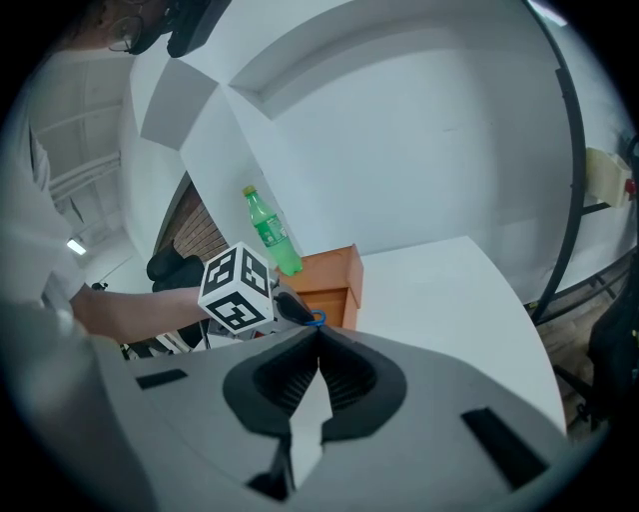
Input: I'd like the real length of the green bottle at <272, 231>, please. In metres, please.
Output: 0.236
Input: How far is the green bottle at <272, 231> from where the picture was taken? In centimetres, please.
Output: 33.1
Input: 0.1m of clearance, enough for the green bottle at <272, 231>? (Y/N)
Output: Y
